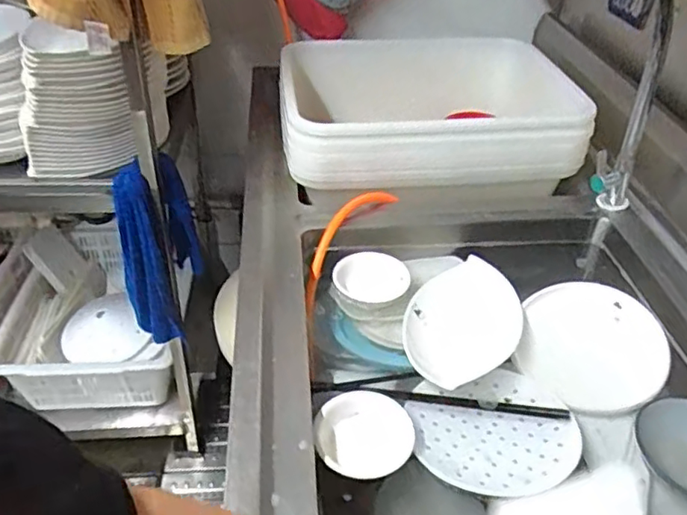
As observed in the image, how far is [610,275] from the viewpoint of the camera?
96.4 centimetres

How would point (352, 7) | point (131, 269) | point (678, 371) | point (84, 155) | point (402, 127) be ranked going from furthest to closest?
point (352, 7)
point (131, 269)
point (84, 155)
point (402, 127)
point (678, 371)

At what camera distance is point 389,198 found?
0.98 m

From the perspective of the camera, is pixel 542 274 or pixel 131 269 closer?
pixel 542 274

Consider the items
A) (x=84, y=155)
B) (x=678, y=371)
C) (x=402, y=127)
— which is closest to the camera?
(x=678, y=371)

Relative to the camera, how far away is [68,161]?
1.04 m

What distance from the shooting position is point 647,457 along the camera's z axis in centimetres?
69.8

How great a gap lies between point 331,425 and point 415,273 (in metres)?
0.33

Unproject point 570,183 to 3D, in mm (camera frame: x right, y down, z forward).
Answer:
(403, -132, 1061)

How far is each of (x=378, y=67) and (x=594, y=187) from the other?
1.824ft

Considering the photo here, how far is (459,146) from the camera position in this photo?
966mm

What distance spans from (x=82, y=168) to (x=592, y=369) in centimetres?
89.0

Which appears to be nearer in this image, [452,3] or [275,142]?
[275,142]

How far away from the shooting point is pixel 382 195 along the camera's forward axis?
97.9 centimetres

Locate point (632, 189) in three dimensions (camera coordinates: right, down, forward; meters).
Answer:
(0.488, -0.116, 1.008)

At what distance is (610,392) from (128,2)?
2.787 ft

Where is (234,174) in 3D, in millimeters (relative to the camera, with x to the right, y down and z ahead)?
(-287, -220, 1576)

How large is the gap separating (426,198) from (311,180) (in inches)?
7.59

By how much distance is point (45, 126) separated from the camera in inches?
38.48

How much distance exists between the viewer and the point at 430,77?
1353 mm

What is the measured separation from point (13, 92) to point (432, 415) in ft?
2.70

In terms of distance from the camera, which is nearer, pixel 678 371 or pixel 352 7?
pixel 678 371

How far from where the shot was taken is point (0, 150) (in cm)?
104.6
